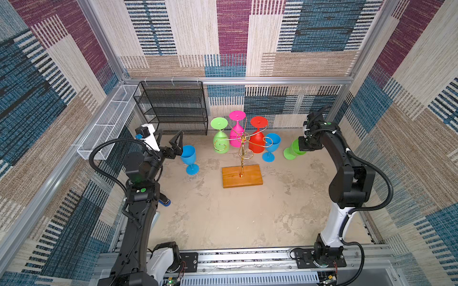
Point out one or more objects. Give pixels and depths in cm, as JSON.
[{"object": "black mesh shelf", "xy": [168, 105], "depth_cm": 110.5}, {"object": "blue stapler", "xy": [163, 200], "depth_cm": 87.5}, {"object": "wooden rack base", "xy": [238, 176], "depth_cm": 98.9}, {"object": "red wine glass", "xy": [257, 141], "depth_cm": 84.0}, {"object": "gold wire glass rack", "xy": [244, 154], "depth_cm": 79.4}, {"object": "pink wine glass", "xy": [237, 135], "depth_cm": 76.8}]
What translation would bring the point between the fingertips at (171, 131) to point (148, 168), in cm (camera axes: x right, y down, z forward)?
-2.4, 12.5, -13.4
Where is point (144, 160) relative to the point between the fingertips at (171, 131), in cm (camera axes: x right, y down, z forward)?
-2.0, 10.0, -16.6
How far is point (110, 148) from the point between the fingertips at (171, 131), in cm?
25.3
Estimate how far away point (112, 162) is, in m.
0.869
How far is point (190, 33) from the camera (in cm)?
79.1
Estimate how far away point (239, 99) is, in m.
1.089
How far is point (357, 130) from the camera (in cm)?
94.8
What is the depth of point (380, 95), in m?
0.794
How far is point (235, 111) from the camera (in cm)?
83.8
